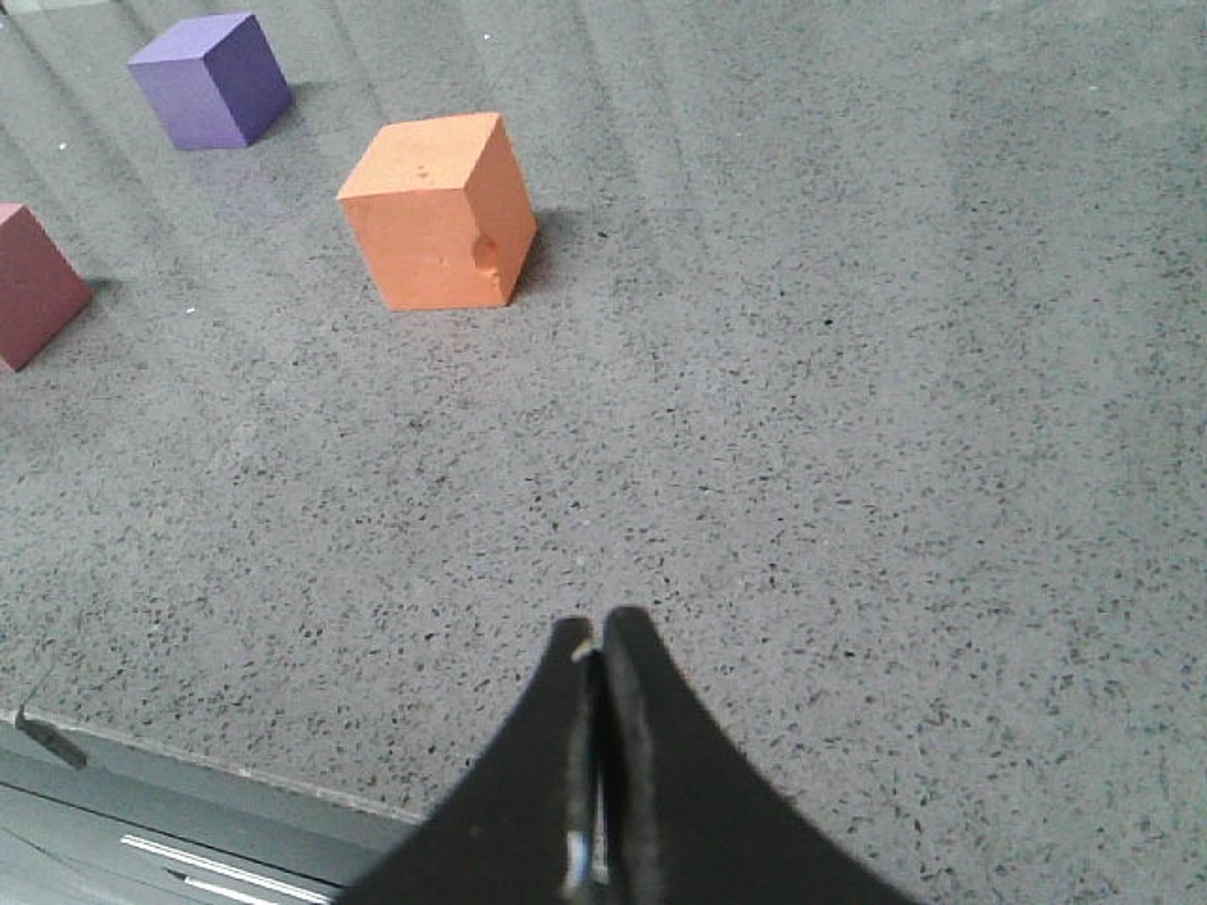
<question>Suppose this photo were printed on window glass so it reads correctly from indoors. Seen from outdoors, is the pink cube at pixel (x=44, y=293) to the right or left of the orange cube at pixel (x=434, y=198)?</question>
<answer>right</answer>
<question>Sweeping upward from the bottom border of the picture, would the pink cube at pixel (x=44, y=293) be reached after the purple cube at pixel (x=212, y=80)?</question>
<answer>no</answer>
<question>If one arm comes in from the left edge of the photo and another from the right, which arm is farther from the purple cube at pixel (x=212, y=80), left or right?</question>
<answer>right</answer>
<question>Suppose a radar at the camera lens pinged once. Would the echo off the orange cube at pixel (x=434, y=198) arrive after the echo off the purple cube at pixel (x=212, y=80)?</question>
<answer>no</answer>
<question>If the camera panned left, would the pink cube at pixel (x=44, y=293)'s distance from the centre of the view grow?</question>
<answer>no</answer>
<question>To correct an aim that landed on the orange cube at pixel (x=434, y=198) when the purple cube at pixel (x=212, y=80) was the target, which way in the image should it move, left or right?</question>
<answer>left</answer>
